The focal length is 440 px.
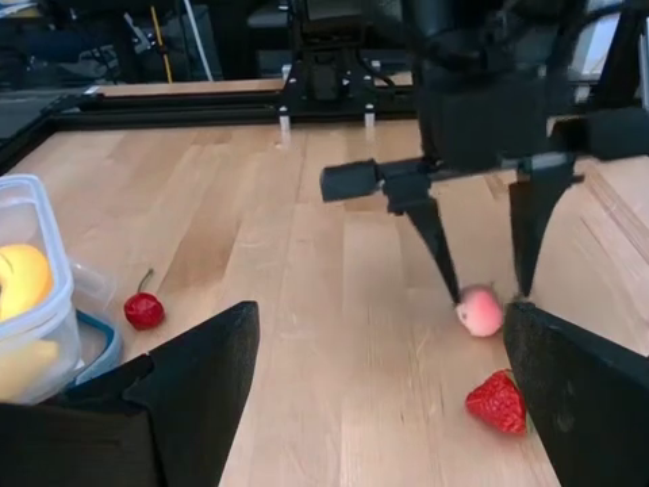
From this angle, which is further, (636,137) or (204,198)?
(204,198)

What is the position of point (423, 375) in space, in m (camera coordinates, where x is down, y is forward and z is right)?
(0.080, 0.262, 0.061)

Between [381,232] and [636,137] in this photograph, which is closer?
[636,137]

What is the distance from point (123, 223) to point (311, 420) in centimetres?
27.0

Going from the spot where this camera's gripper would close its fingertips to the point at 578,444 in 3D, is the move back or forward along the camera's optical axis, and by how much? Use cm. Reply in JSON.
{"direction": "back", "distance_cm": 3.3}

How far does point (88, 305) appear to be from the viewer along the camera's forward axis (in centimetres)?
32.7

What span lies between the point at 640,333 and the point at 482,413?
0.13m

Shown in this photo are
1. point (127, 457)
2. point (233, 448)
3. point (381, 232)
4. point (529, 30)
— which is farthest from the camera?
point (381, 232)

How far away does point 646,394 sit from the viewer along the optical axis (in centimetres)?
6.1

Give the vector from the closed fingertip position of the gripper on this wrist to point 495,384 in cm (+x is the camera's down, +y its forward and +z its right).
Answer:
(5.5, 11.9, 7.6)

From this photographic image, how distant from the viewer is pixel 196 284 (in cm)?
34.0

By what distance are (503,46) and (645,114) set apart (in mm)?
90

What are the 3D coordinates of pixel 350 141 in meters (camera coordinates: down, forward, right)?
(-0.120, 0.518, 0.032)

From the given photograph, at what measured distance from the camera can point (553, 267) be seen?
329 mm

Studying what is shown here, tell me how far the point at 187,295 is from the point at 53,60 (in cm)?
320.6

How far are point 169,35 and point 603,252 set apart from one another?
8.358 feet

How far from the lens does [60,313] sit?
0.23 metres

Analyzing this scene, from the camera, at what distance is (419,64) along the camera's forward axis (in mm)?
249

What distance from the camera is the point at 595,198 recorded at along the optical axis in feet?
1.31

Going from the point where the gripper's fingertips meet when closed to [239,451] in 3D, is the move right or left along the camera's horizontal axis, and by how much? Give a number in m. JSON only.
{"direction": "left", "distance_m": 0.060}

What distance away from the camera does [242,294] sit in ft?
1.08

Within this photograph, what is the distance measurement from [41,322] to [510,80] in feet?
0.84

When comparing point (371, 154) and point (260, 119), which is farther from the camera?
point (260, 119)

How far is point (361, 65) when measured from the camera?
0.57 m

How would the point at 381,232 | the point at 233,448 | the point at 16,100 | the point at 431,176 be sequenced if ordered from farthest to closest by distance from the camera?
the point at 16,100, the point at 381,232, the point at 431,176, the point at 233,448

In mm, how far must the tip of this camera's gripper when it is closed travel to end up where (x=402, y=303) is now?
207

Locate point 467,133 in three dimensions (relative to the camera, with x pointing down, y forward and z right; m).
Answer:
(-0.055, 0.217, 0.072)
